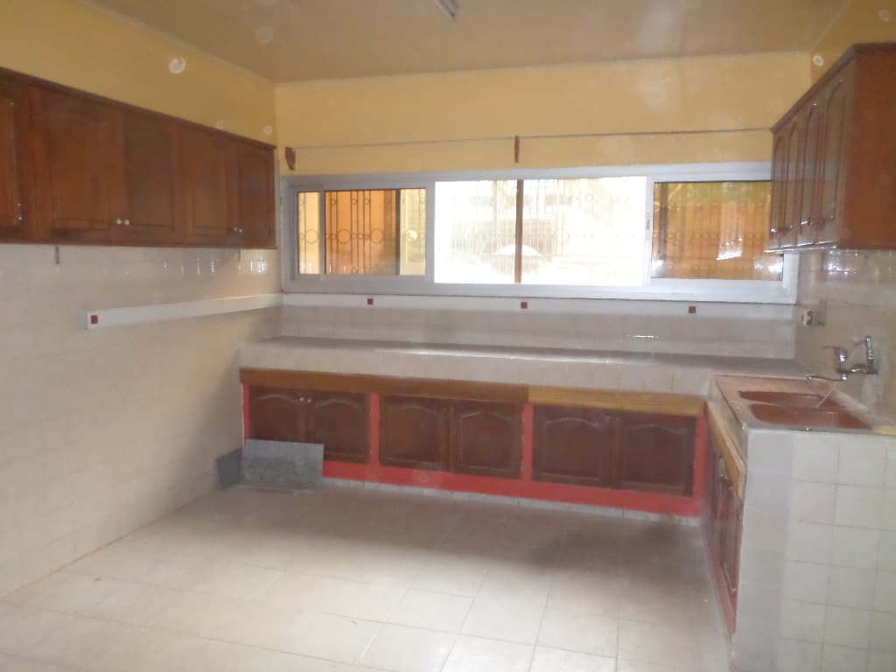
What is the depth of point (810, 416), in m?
2.471
